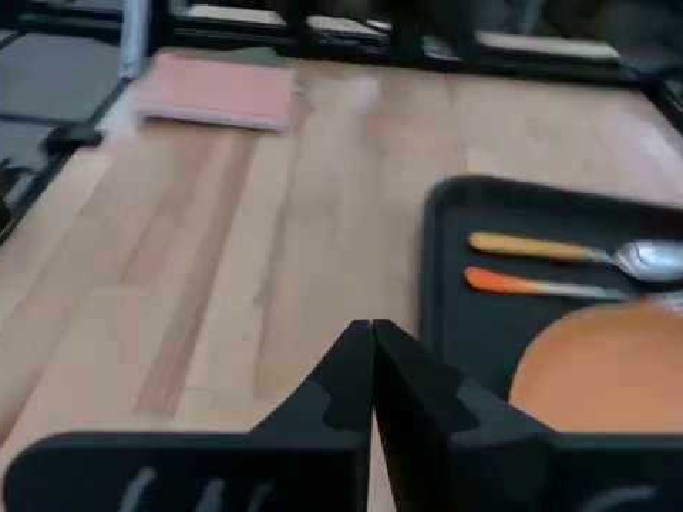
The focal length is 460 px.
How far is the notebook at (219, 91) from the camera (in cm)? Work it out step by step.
Real size: about 18.1 cm
Edges: (141, 82), (292, 101)
Apparent size = sqrt((292 - 141)^2 + (101 - 82)^2) = 152 px
Distance from the camera = focal length * real size / apparent size = 460 * 18.1 / 152 = 54.8 cm
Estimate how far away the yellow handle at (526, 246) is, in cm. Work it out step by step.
Real size: about 10.6 cm
Edges: (470, 240), (591, 255)
Apparent size = sqrt((591 - 470)^2 + (255 - 240)^2) = 122 px
Distance from the camera = focal length * real size / apparent size = 460 * 10.6 / 122 = 40.0 cm
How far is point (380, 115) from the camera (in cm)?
56.7
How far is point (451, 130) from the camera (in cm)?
55.6
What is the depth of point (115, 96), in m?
0.554
